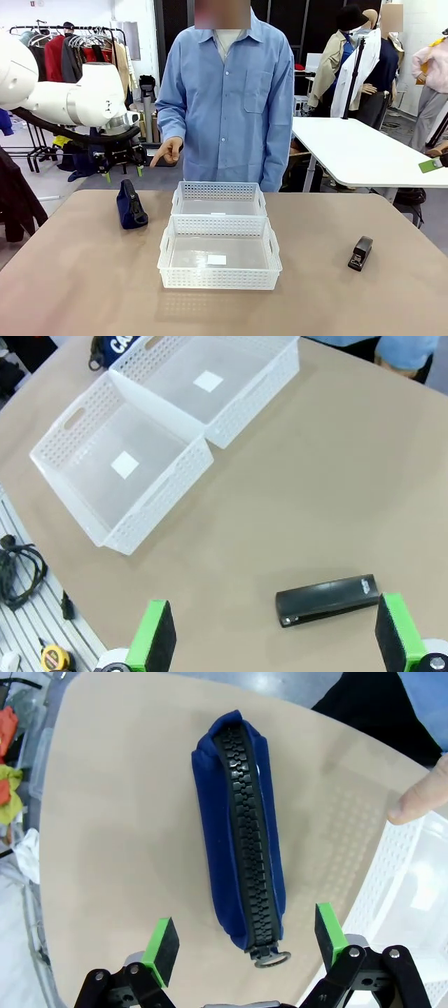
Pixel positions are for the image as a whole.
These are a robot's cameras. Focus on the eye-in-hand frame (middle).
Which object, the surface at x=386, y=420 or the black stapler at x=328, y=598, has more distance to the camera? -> the surface at x=386, y=420
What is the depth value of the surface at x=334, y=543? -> about 0.460 metres
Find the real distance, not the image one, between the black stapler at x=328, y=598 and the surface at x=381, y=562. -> about 0.090 metres
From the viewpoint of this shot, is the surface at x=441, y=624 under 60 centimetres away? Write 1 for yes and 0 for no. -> 1
